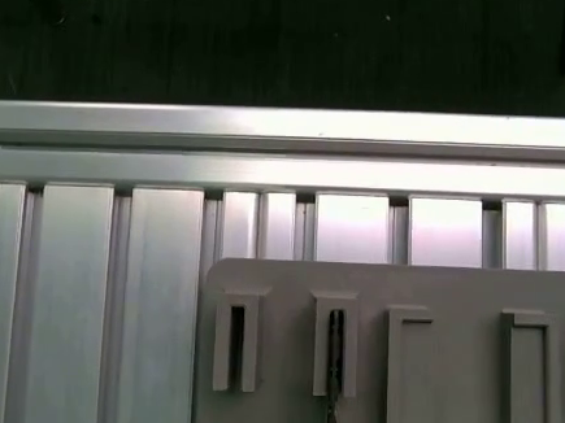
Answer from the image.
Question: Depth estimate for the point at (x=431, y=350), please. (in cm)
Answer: Approximately 19.4 centimetres

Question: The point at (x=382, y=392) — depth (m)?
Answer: Approximately 0.199 metres

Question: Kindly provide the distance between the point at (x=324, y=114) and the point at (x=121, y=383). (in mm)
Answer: Approximately 140 millimetres

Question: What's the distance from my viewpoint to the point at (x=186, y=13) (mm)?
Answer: Approximately 1087 millimetres

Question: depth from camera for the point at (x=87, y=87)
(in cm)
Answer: Approximately 107.5 centimetres

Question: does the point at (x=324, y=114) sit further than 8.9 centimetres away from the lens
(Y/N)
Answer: Y

